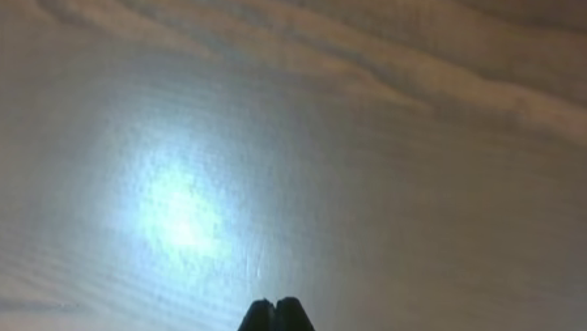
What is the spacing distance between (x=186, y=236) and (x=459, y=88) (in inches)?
6.56

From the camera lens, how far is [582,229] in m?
0.216

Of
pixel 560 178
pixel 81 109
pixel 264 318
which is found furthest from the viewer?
pixel 81 109

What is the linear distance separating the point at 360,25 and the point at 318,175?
0.077 metres

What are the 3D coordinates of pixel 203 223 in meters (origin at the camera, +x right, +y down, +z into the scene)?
(-0.052, 0.033, 0.243)

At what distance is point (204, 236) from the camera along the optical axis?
0.245 metres

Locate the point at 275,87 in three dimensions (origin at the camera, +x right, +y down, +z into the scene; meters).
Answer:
(-0.009, -0.039, 0.214)

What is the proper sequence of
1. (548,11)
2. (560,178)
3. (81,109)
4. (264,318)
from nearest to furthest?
(264,318) → (548,11) → (560,178) → (81,109)

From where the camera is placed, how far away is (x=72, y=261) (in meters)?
0.264

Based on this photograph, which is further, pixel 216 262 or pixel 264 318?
pixel 216 262

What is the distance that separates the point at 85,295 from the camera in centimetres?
27.1

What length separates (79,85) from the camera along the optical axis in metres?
0.227

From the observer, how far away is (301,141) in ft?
0.724

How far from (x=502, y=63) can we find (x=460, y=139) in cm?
3.8

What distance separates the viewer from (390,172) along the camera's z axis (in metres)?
0.220

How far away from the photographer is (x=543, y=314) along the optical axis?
0.233m

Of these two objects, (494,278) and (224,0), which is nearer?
(224,0)

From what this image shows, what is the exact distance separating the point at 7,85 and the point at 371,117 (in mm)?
204

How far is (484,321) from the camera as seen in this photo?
0.239 m

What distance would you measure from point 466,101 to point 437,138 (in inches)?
0.83

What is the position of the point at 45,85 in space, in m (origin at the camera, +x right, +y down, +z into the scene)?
(-0.139, -0.045, 0.229)

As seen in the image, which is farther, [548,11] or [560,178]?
[560,178]

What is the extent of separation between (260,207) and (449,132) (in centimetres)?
10.4
